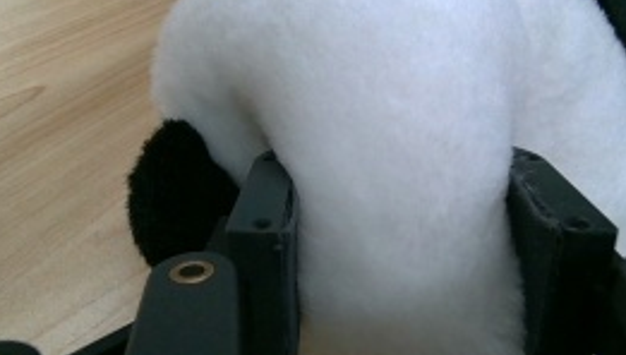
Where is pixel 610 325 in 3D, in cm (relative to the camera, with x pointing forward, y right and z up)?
(7.0, 4.2, -2.1)

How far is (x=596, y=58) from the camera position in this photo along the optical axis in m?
0.10

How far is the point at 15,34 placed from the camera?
19.5 centimetres

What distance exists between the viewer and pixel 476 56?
8.0 centimetres

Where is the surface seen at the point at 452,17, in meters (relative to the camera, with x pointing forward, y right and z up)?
(0.081, 0.022, 0.025)

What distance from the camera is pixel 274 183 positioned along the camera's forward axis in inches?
3.41

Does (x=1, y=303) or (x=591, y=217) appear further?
(x=1, y=303)

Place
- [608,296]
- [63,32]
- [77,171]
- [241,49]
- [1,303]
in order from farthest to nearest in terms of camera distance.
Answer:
[63,32], [77,171], [1,303], [241,49], [608,296]

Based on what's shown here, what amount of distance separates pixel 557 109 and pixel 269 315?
0.07m

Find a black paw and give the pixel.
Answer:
[171,190]

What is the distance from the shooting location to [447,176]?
3.10 inches

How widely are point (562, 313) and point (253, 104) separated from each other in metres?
0.06

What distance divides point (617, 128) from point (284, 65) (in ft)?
0.22

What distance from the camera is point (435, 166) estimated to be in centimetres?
7.8

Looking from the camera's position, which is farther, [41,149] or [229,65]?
[41,149]

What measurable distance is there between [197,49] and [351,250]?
0.05 metres

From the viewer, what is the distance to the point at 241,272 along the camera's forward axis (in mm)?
75

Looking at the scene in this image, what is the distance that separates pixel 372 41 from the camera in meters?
0.08
